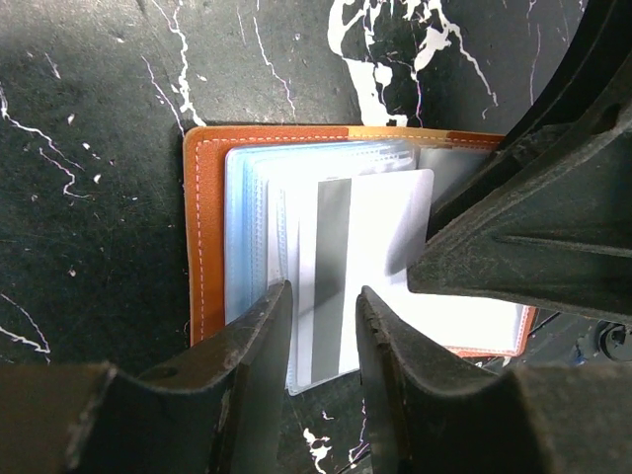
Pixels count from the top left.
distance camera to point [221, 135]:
5 inches
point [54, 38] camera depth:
4 inches
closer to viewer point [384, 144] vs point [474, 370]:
point [474, 370]
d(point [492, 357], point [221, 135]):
9 inches
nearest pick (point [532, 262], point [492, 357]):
point [532, 262]
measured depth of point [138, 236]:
5 inches
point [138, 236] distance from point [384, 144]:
3 inches
